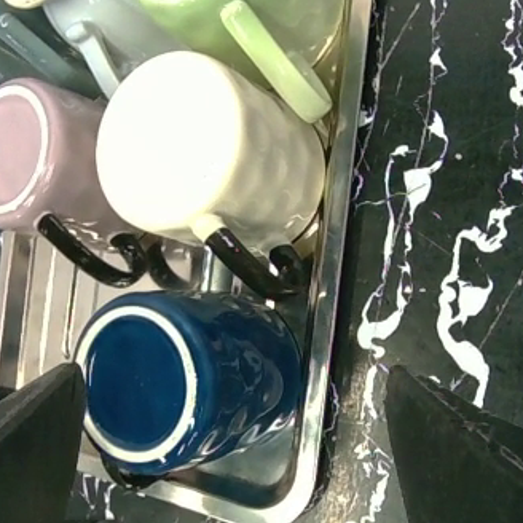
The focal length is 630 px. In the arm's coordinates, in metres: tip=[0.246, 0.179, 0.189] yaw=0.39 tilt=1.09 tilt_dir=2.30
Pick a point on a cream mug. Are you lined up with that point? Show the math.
Cream mug: at (208, 161)
Going straight down, the gripper lands at: (436, 374)
Error right in the picture ~ -0.068 m
Error up in the picture ~ 0.091 m
Picture right, in the arm's axes = (cos(yaw), sin(yaw)) = (cos(0.39), sin(0.39)) = (0.925, 0.380)
Picture up, in the arm's axes = (-sin(yaw), cos(yaw)) = (-0.380, 0.925)
Move = error right * picture right + error up * picture up = -0.068 * (0.925, 0.380) + 0.091 * (-0.380, 0.925) = (-0.097, 0.058) m
Goal = tip + move = (0.246, 0.179) + (-0.097, 0.058) = (0.149, 0.237) m
Length of the move = sqrt((-0.097)**2 + 0.058**2) = 0.113 m
Lined up (within 0.02 m)? 0.113 >= 0.02, so no
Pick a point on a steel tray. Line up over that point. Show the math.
Steel tray: at (260, 488)
Going straight down, the gripper lands at: (436, 374)
Error right in the picture ~ -0.097 m
Error up in the picture ~ -0.061 m
Picture right, in the arm's axes = (cos(yaw), sin(yaw)) = (cos(0.39), sin(0.39)) = (0.925, 0.380)
Picture up, in the arm's axes = (-sin(yaw), cos(yaw)) = (-0.380, 0.925)
Move = error right * picture right + error up * picture up = -0.097 * (0.925, 0.380) + (-0.061) * (-0.380, 0.925) = (-0.067, -0.093) m
Goal = tip + move = (0.246, 0.179) + (-0.067, -0.093) = (0.179, 0.086) m
Length of the move = sqrt((-0.067)**2 + (-0.093)**2) = 0.115 m
Lined up before moving (within 0.02 m)? 0.115 >= 0.02, so no
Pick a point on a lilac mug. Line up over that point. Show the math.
Lilac mug: at (31, 179)
Going straight down, the gripper lands at: (436, 374)
Error right in the picture ~ -0.175 m
Error up in the picture ~ 0.101 m
Picture right, in the arm's axes = (cos(yaw), sin(yaw)) = (cos(0.39), sin(0.39)) = (0.925, 0.380)
Picture up, in the arm's axes = (-sin(yaw), cos(yaw)) = (-0.380, 0.925)
Move = error right * picture right + error up * picture up = -0.175 * (0.925, 0.380) + 0.101 * (-0.380, 0.925) = (-0.200, 0.027) m
Goal = tip + move = (0.246, 0.179) + (-0.200, 0.027) = (0.046, 0.206) m
Length of the move = sqrt((-0.200)**2 + 0.027**2) = 0.202 m
Lined up before moving (within 0.02 m)? 0.202 >= 0.02, so no
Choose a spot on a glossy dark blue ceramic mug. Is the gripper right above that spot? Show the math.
Glossy dark blue ceramic mug: at (193, 373)
Going straight down, the gripper lands at: (436, 374)
Error right in the picture ~ -0.079 m
Error up in the picture ~ 0.001 m
Picture right, in the arm's axes = (cos(yaw), sin(yaw)) = (cos(0.39), sin(0.39)) = (0.925, 0.380)
Picture up, in the arm's axes = (-sin(yaw), cos(yaw)) = (-0.380, 0.925)
Move = error right * picture right + error up * picture up = -0.079 * (0.925, 0.380) + 0.001 * (-0.380, 0.925) = (-0.073, -0.029) m
Goal = tip + move = (0.246, 0.179) + (-0.073, -0.029) = (0.173, 0.150) m
Length of the move = sqrt((-0.073)**2 + (-0.029)**2) = 0.079 m
Lined up (within 0.02 m)? 0.079 >= 0.02, so no
